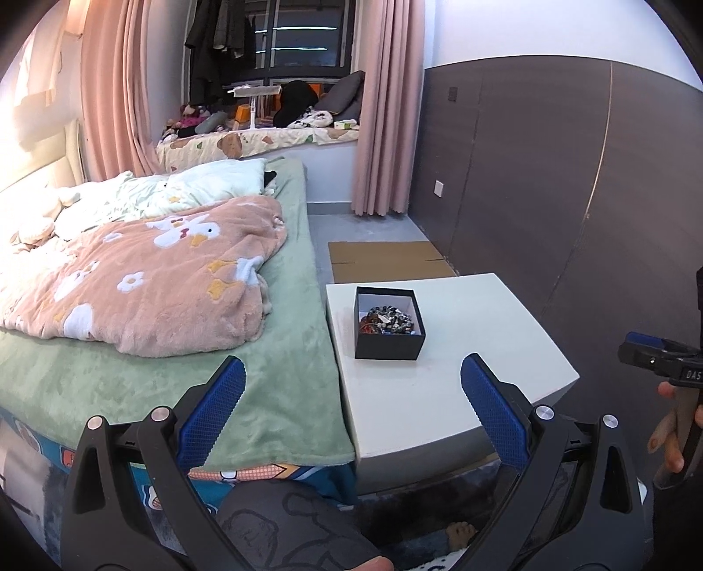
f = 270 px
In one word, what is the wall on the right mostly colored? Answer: Brown
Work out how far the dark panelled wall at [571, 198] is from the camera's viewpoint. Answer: approximately 65.9 cm
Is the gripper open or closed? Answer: Wide open
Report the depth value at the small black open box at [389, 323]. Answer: approximately 45.5 cm
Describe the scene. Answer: A bedroom is seen past two gripper fingers with blue pads. A black open box full of small shiny items sits on a white table beside a bed with a green sheet and a pink patterned blanket. Behind them are pink curtains, a cluttered window ledge and a dark paneled wall, and part of a hand holding a device shows at the right edge.
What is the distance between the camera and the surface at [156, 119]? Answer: approximately 144.2 cm
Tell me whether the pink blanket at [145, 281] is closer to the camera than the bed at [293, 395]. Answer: no
